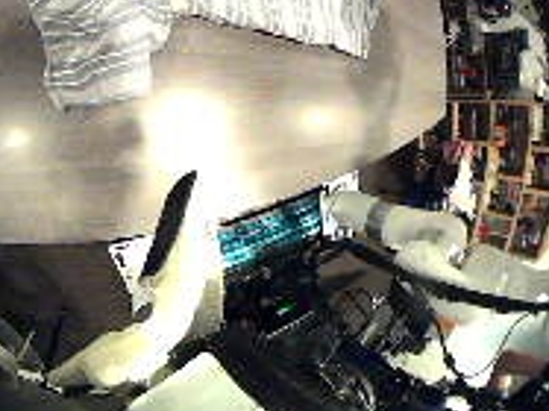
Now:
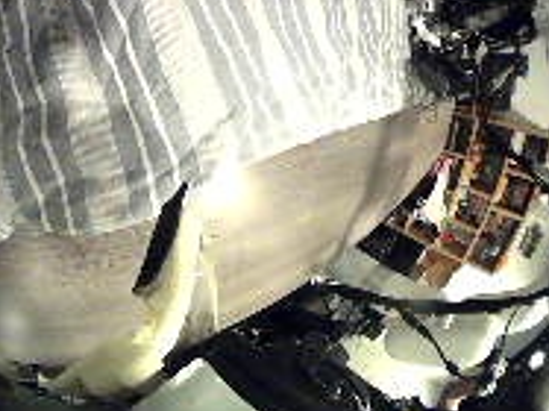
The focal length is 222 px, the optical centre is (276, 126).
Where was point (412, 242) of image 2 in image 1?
hidden
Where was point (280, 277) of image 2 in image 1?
[273, 168]
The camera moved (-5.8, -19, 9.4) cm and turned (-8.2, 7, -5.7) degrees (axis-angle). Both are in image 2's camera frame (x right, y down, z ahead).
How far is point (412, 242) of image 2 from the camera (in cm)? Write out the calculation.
Same point in image 1: hidden, so can't triangulate
Depth by eye ≈ 214.0 cm
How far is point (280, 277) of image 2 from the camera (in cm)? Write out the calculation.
Same point in image 1: (273, 168)
Lens distortion: too large to triangulate
Depth by eye ≈ 26.4 cm
